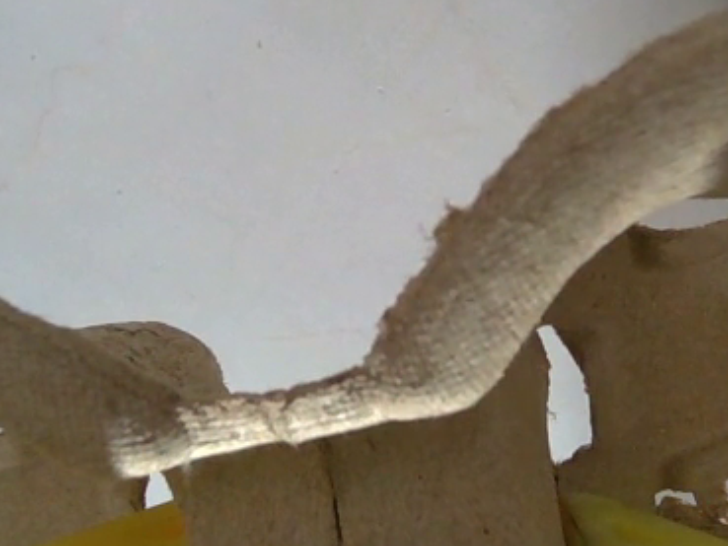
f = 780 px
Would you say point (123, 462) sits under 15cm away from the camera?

yes

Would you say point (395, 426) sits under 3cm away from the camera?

no

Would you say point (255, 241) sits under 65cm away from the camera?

yes

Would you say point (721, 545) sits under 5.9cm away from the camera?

no

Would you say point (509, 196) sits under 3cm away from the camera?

no

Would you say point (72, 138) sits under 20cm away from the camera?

no

